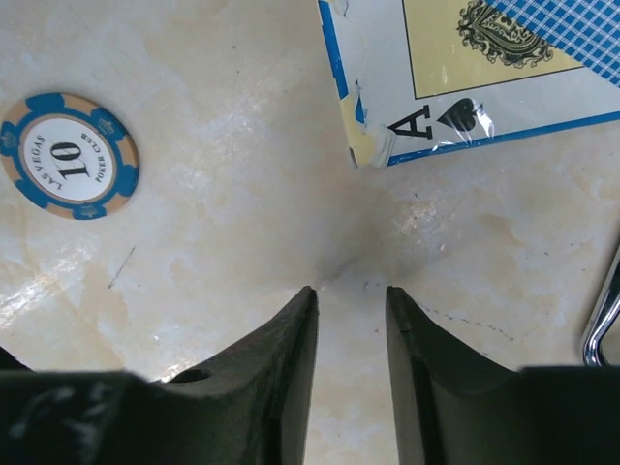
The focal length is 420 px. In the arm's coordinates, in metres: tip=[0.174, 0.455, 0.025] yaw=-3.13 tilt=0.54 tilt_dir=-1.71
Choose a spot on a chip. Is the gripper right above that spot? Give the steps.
Chip: at (66, 142)
Where the gripper would land: (351, 283)
Gap right in the image ≈ -0.089 m
Gap up in the image ≈ 0.052 m
Image right, in the arm's axes = (cos(yaw), sin(yaw)) = (cos(-3.13), sin(-3.13)) = (-1.000, -0.012)
Image up, in the arm's axes = (-sin(yaw), cos(yaw)) = (0.012, -1.000)
Move = gap right × image right + gap up × image up = -0.089 × (-1.000, -0.012) + 0.052 × (0.012, -1.000) = (0.090, -0.051) m
Target = tip + move = (0.174, 0.455) + (0.090, -0.051) = (0.264, 0.404) m
Length of the move = √(0.090² + (-0.051)²) = 0.103 m
Lined up (within 0.02 m)? 0.103 ≥ 0.02, so no
